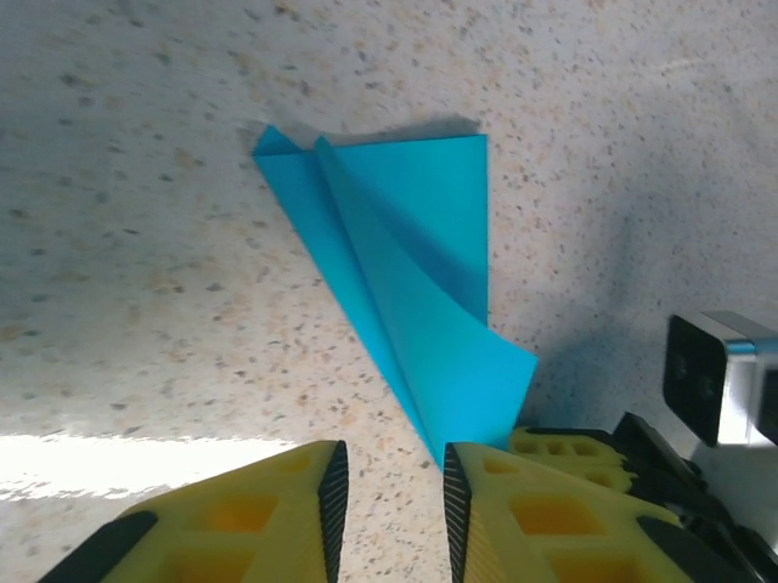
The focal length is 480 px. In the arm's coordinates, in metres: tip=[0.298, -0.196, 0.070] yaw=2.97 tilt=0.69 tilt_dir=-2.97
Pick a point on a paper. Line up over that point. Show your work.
Paper: pixel (413, 279)
Spot straight below the gripper: (270, 364)
Gap right in the picture ~ 0.043 m
Gap up in the picture ~ 0.023 m
Picture right, in the arm's axes = (cos(yaw), sin(yaw)) = (cos(2.97), sin(2.97)) = (-0.985, 0.171)
Picture up, in the arm's axes = (-sin(yaw), cos(yaw)) = (-0.171, -0.985)
Move = gap right * picture right + gap up * picture up = 0.043 * (-0.985, 0.171) + 0.023 * (-0.171, -0.985) = (-0.046, -0.015) m
Goal = tip + move = (0.298, -0.196) + (-0.046, -0.015) = (0.252, -0.211) m
Length of the move = sqrt((-0.046)**2 + (-0.015)**2) = 0.048 m
Lined up already (within 0.02 m)? 0.048 >= 0.02, so no
